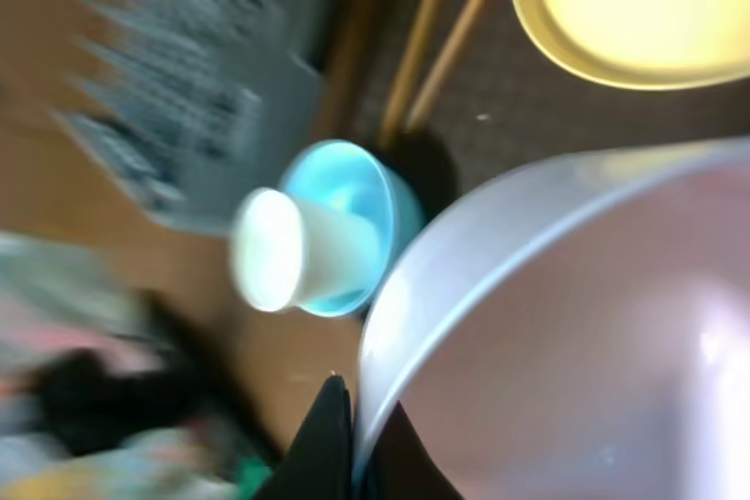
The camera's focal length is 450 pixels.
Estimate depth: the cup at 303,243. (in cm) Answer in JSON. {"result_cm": 26.3}
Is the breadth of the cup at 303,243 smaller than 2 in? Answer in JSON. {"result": false}
